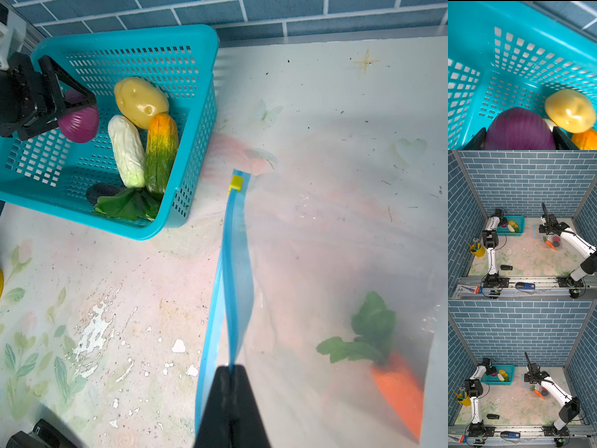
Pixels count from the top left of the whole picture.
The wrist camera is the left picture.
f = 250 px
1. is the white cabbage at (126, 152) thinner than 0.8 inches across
No.
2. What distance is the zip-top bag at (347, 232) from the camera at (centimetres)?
31.6
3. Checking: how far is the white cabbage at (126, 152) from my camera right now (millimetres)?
399
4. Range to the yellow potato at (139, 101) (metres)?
0.399
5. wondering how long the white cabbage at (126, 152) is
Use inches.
4.9
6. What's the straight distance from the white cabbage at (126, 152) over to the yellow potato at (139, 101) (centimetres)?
7.8
